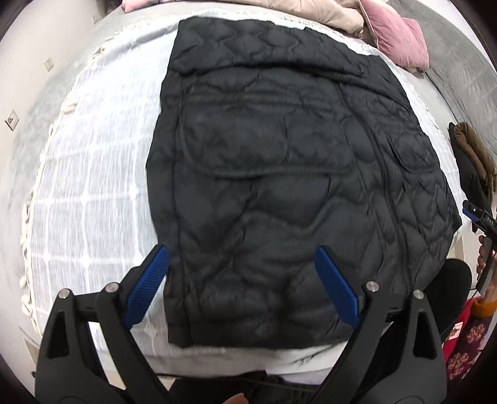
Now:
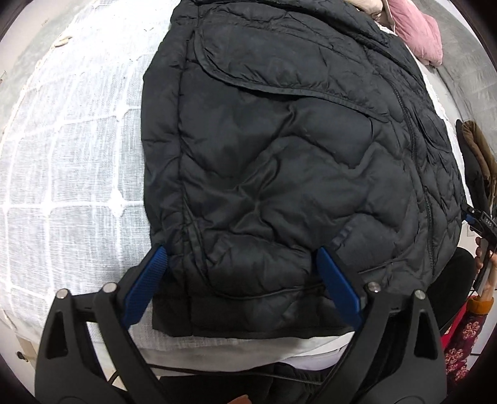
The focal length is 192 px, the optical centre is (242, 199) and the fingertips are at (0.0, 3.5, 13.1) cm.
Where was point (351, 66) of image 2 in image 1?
[314, 126]
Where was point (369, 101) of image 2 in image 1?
[330, 159]
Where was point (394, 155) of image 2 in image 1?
[356, 201]
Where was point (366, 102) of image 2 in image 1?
[326, 161]
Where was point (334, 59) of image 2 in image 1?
[296, 125]
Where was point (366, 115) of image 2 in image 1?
[325, 174]
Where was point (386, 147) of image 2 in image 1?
[347, 196]
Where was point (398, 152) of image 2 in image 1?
[362, 196]
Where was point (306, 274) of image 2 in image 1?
[269, 305]
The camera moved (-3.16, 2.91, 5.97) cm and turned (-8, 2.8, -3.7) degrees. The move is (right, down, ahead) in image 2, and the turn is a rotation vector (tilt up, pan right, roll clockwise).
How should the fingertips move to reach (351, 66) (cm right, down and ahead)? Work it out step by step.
Match in image 1: (314, 126)
Lens distortion: too large to triangulate
Depth by eye: about 14.4 cm
Right of the camera: about 11.8 cm
Down from the camera: about -14.3 cm
Offset = (right, down, depth) - fingertips = (11.8, -14.3, 14.4) - (0.0, 3.5, 13.1) = (11.8, -17.8, 1.3) cm
Between the fingers? no
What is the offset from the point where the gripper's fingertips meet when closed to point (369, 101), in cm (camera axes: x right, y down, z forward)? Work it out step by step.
Match in image 1: (330, 159)
Lens distortion: too large to triangulate
Depth by eye: about 13.8 cm
Right of the camera: about 12.4 cm
Down from the camera: about -9.5 cm
Offset = (right, down, depth) - fingertips = (12.4, -9.5, 13.8) - (0.0, 3.5, 13.1) = (12.4, -13.0, 0.7) cm
Between the fingers? no
